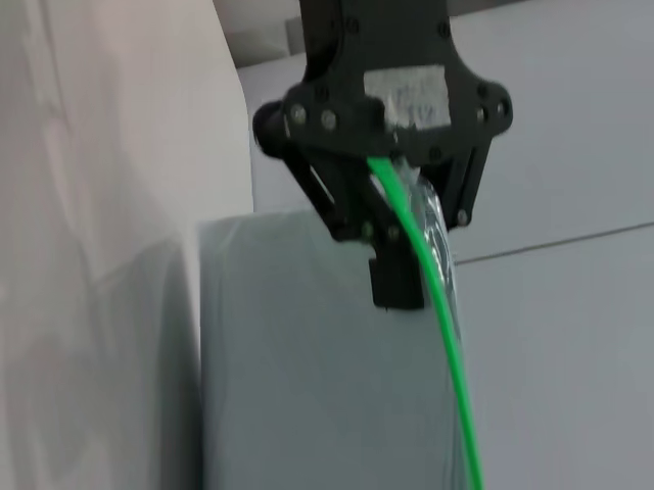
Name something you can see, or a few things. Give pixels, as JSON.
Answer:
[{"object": "zipper", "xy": [450, 357]}]

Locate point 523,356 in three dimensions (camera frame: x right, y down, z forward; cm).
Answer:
(15.2, 8.9, 50.0)

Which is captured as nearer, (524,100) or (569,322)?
(569,322)

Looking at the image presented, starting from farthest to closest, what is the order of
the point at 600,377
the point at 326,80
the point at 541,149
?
the point at 541,149 > the point at 600,377 > the point at 326,80

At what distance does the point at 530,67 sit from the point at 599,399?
0.40 metres

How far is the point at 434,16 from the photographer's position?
0.18m

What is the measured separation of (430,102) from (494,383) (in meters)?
0.36

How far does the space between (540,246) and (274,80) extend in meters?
0.42

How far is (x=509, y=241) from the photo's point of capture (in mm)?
569

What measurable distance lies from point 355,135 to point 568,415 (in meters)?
0.38

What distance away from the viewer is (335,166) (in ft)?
0.57

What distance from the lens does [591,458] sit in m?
0.44

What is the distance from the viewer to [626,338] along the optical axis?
49.3 cm

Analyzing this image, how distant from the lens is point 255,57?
32.30 inches

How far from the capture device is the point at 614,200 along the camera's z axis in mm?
573

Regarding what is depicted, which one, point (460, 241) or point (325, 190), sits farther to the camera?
point (460, 241)

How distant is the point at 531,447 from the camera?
17.95 inches

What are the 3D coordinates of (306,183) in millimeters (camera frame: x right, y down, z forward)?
(-8, -19, 182)
